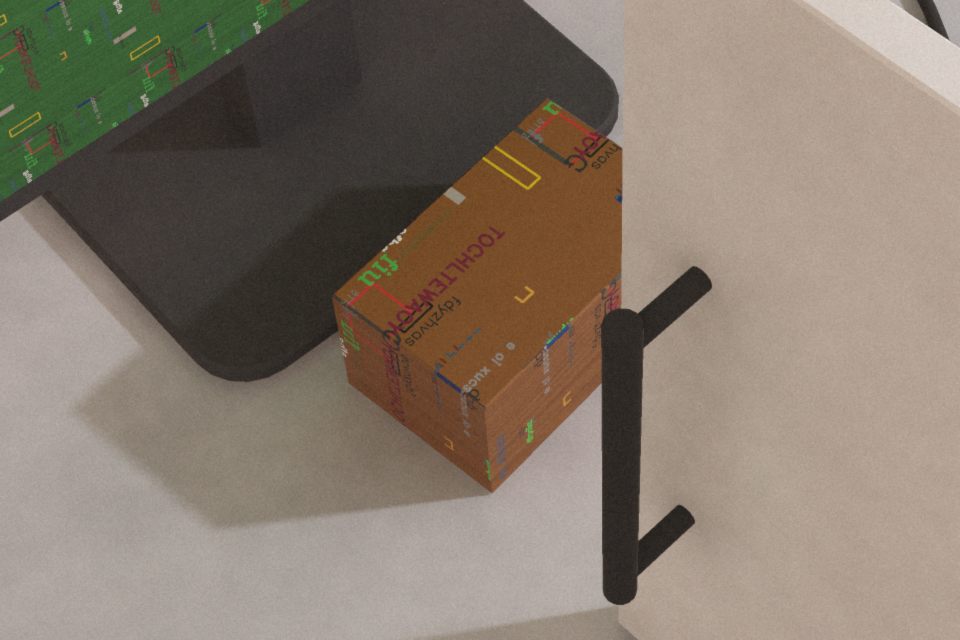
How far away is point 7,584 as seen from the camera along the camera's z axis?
823 millimetres

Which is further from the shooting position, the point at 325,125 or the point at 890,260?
the point at 325,125

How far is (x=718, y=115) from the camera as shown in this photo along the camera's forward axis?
0.510m

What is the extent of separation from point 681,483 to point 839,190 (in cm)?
19.7

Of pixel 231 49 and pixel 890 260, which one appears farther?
pixel 231 49

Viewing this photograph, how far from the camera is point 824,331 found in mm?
538

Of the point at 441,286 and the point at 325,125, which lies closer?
the point at 441,286

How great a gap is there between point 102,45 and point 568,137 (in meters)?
0.183

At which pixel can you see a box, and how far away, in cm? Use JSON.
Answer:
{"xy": [495, 298], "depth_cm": 80.5}

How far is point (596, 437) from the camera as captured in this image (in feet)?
2.772

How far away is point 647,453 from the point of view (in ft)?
2.213

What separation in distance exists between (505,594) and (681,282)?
27.3cm

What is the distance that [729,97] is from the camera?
50.1cm

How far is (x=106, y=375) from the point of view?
87.2cm

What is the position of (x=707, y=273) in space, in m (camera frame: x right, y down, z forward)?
(0.060, -0.012, 0.566)

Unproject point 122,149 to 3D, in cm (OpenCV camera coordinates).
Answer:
(-15.3, -7.3, 92.2)

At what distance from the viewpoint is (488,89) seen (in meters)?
0.930

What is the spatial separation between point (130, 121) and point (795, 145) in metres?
0.399
